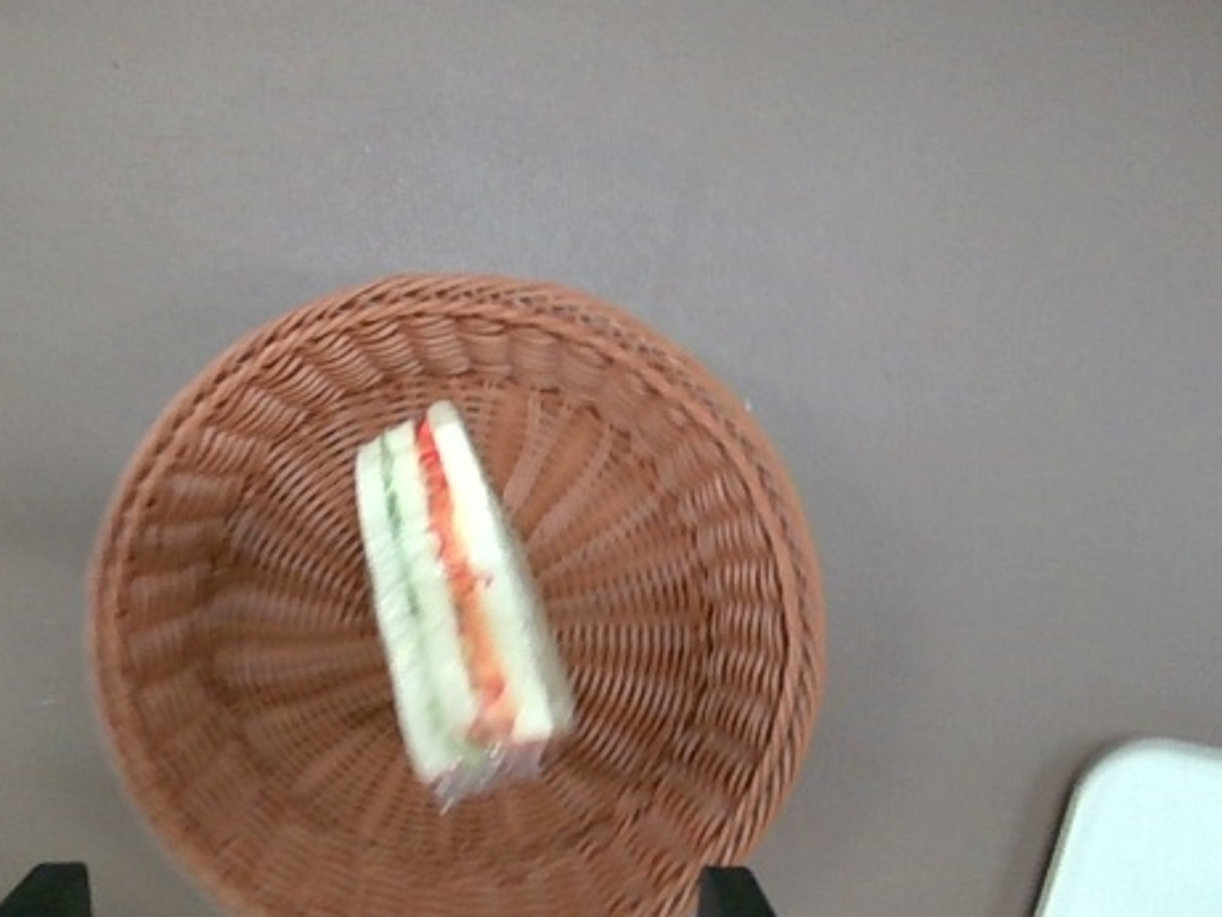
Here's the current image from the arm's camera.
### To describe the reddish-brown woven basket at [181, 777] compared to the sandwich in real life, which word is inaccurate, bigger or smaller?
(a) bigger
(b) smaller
b

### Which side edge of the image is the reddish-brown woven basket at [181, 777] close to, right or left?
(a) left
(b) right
a

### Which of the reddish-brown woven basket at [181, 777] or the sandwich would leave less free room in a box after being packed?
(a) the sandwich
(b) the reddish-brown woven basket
b

